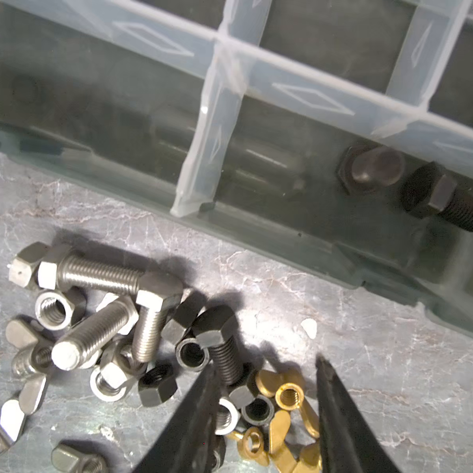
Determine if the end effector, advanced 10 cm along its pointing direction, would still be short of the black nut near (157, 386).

No

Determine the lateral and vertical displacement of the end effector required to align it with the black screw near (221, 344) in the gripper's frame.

The sideways and vertical offset from the gripper's axis to the black screw near (221, 344) is 2.3 cm to the left and 3.7 cm down.

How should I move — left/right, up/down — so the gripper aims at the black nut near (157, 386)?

It needs 6.2 cm to the left and 6.1 cm down.

